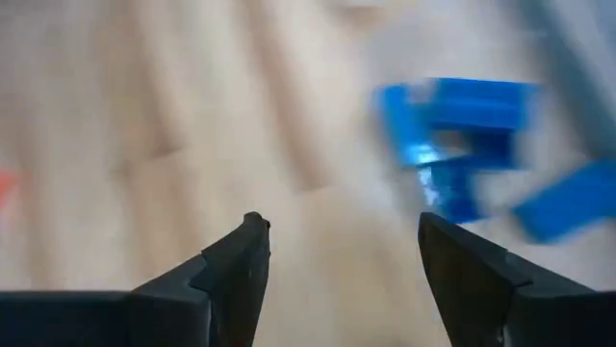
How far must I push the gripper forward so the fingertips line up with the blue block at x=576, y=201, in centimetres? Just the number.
9.3
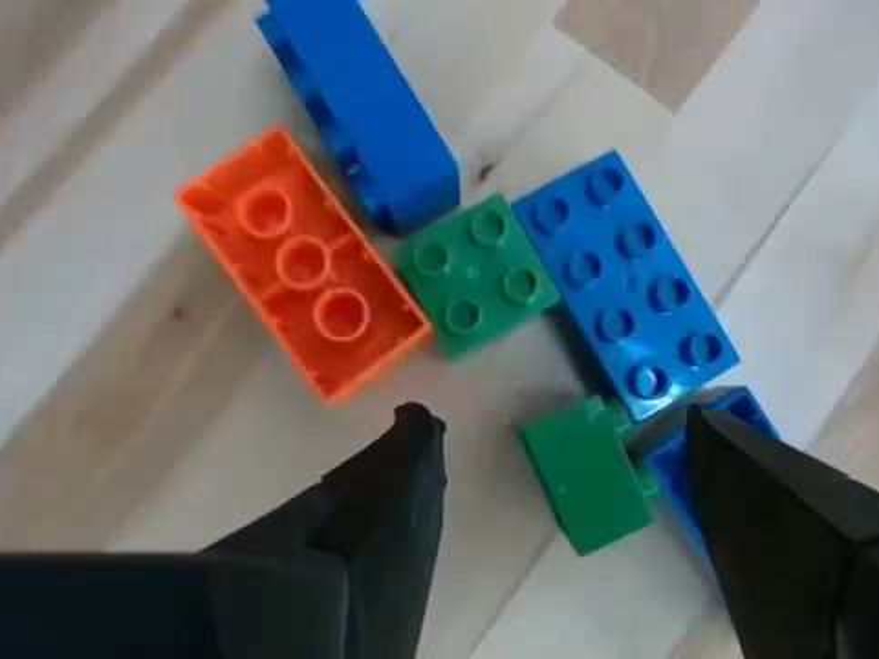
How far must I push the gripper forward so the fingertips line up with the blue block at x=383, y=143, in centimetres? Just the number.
4.9
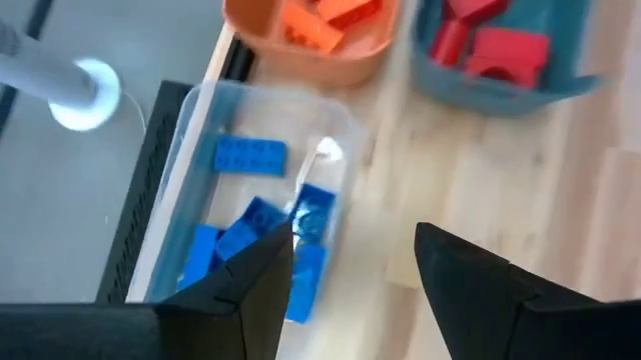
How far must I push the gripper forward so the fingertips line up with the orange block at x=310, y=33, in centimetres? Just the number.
23.7
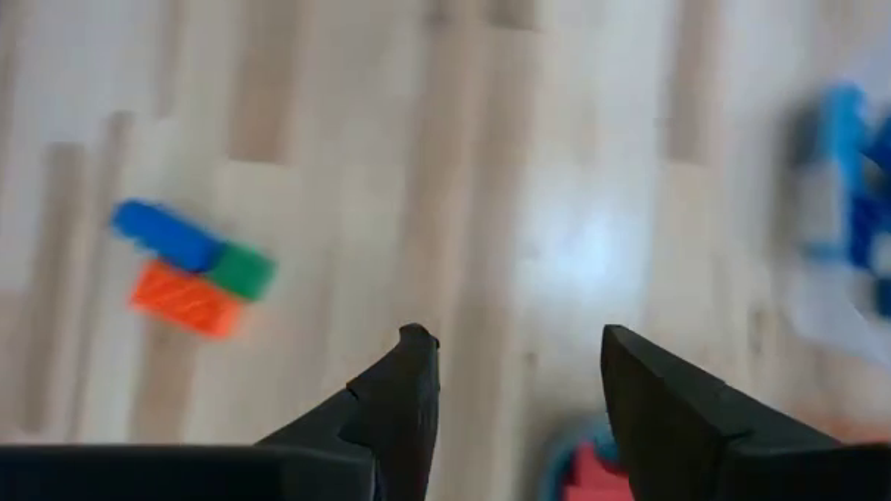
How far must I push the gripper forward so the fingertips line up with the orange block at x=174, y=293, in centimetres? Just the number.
19.5
